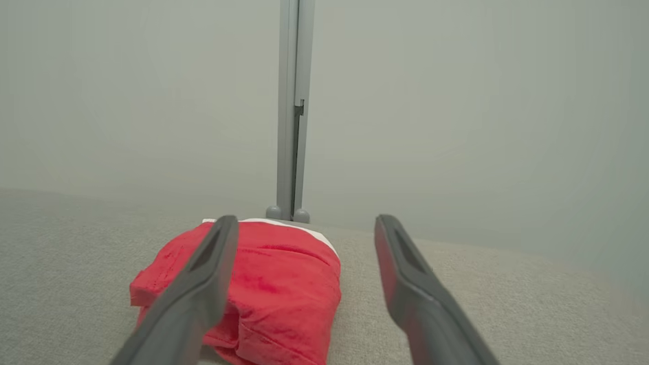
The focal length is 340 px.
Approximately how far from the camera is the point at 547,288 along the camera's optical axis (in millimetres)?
386

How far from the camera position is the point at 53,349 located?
0.231 meters

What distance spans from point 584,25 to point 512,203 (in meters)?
0.361

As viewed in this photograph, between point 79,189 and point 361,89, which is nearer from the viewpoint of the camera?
point 361,89

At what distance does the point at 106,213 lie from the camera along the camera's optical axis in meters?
0.458

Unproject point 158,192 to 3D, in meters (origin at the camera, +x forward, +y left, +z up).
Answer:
(0.873, 0.443, -0.028)

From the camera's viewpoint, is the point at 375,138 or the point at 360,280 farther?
the point at 375,138

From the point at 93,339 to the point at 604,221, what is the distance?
92.3 cm

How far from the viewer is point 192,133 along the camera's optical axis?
809 mm

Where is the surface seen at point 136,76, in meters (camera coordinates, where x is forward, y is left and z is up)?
(0.777, 0.445, 0.251)

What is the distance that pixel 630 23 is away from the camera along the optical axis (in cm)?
62.9

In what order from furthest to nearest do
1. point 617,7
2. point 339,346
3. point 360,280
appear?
point 617,7, point 360,280, point 339,346

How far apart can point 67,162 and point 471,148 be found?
3.349 ft

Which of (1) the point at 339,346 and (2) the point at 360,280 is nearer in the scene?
(1) the point at 339,346

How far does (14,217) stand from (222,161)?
45.0 cm

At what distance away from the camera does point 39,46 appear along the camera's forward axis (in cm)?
77.3

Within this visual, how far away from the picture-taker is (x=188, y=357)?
0.066 meters

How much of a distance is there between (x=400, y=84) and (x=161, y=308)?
71.9 centimetres

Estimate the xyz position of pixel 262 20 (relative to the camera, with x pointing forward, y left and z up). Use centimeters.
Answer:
(71.4, 13.0, 34.0)

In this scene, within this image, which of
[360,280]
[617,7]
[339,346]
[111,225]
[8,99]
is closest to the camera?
[339,346]

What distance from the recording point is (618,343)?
0.307 m

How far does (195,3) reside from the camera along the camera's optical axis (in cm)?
71.5

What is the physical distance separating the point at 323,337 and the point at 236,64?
667mm
